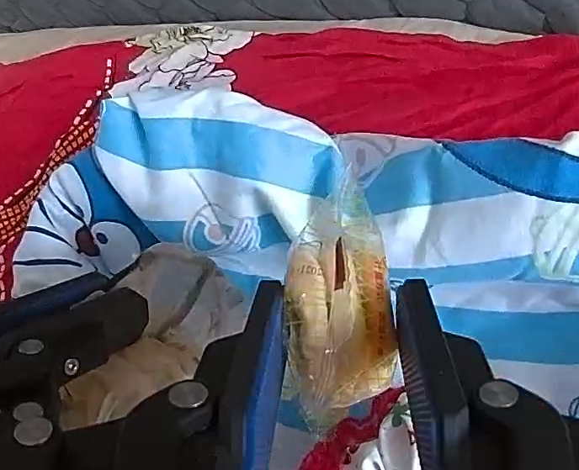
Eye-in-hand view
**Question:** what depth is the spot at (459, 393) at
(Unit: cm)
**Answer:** Roughly 8.0 cm from the viewpoint.

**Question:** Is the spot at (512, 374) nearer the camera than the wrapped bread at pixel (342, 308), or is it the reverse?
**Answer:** The wrapped bread at pixel (342, 308) is nearer.

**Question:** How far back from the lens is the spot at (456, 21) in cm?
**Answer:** It's about 37.1 cm away.

